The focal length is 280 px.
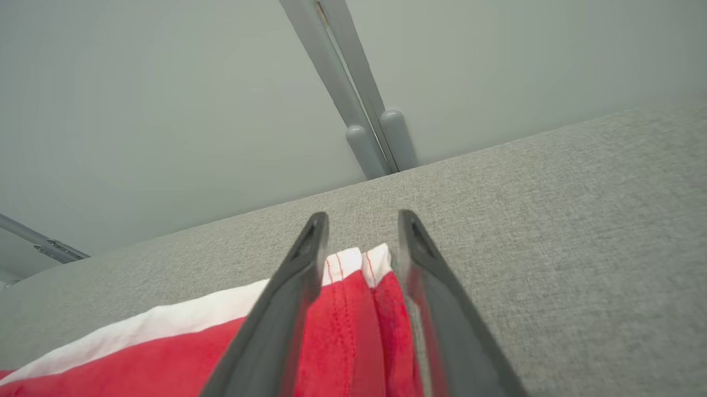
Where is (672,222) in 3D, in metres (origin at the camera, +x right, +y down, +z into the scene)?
(0.147, 0.011, 0.124)

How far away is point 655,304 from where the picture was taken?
107 millimetres

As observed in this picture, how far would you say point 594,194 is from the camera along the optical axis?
14.8cm

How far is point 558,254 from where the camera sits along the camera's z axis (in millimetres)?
133

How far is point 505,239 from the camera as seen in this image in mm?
149

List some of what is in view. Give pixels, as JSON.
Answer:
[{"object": "pale wall", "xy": [158, 77]}]

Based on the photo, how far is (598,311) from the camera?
0.11 metres

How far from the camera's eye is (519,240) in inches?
5.71

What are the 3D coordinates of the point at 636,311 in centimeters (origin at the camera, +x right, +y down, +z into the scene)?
(11.2, 4.5, 10.7)

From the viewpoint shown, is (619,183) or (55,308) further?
(55,308)

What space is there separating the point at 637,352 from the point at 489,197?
95 millimetres

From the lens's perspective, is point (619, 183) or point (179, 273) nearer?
point (619, 183)

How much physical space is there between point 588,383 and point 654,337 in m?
0.03

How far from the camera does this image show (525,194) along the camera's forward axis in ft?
0.54

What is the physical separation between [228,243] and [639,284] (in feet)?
0.84

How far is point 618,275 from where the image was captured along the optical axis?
118 millimetres

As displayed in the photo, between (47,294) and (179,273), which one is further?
(47,294)

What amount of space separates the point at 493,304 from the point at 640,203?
3.58 inches
